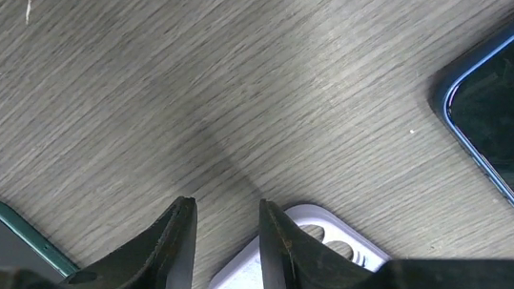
fingertip plane to the dark phone located at [486, 102] - 12 mm
lateral correction for the dark phone located at [486, 102] - 88 mm right
